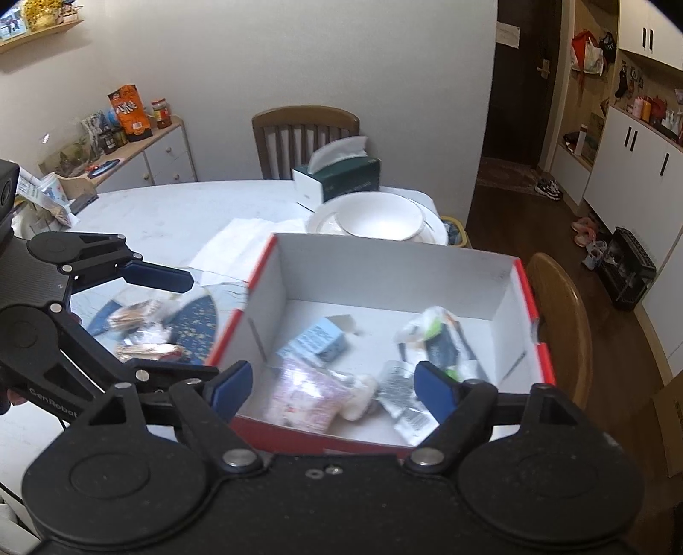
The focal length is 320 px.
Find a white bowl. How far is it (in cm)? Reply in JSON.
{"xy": [373, 214], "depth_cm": 43.0}
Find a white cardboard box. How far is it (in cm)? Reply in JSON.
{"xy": [307, 278], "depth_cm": 38.5}
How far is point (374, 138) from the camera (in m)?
1.16
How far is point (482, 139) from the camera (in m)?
1.07
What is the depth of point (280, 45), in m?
0.91
